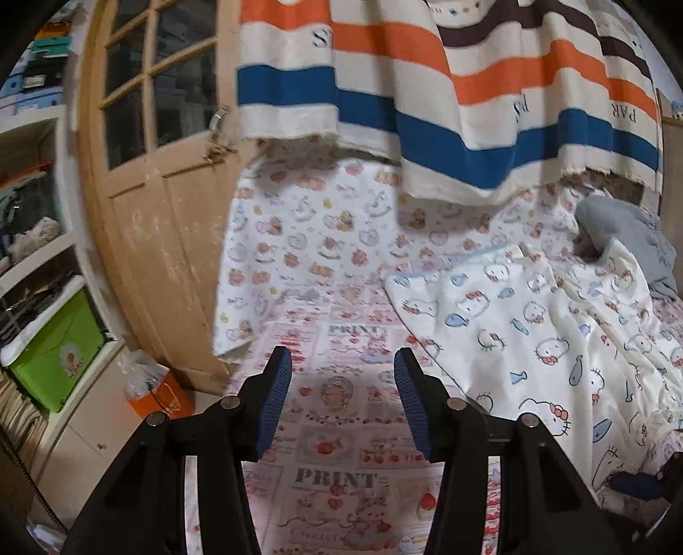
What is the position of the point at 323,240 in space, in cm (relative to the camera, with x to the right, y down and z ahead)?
(-2.9, -8.0, 47.1)

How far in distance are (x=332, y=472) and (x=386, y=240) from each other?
1.248 feet

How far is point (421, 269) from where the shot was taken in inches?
15.08

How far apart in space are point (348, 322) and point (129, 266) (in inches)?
37.40

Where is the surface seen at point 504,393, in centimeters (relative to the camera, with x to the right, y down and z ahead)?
(13.4, 8.8, 17.0)

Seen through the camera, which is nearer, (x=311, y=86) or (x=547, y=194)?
(x=311, y=86)

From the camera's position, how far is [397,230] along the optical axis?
1.462ft

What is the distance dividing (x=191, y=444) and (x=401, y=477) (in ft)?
0.446

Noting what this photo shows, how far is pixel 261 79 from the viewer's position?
260 mm

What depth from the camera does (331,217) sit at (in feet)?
1.469

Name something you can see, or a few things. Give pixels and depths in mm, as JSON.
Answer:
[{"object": "print-covered bed", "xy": [333, 427], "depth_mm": 175}]

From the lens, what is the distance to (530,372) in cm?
17.7

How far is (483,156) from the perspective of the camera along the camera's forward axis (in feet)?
0.999

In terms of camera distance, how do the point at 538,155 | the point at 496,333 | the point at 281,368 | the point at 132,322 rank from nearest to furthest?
the point at 281,368, the point at 496,333, the point at 538,155, the point at 132,322

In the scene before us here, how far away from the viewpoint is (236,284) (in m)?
0.447

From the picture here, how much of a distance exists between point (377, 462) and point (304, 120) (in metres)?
0.386

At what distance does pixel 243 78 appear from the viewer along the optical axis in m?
0.255

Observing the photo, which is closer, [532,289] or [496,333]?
[496,333]
